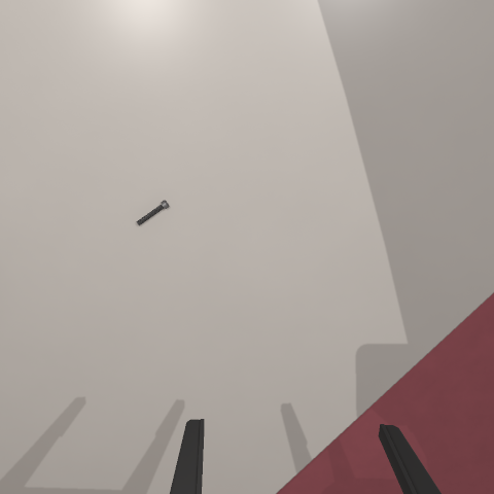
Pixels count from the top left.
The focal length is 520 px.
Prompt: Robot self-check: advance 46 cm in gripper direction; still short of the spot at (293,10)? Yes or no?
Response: No

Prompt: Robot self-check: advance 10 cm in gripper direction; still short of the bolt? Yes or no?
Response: Yes

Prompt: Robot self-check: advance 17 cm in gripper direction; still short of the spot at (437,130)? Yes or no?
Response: Yes

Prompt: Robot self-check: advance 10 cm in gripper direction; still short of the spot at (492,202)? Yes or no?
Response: Yes

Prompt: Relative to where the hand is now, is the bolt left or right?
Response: Pretty sure it's left.

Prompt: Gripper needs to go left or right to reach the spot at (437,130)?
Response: Right for the spot at (437,130).

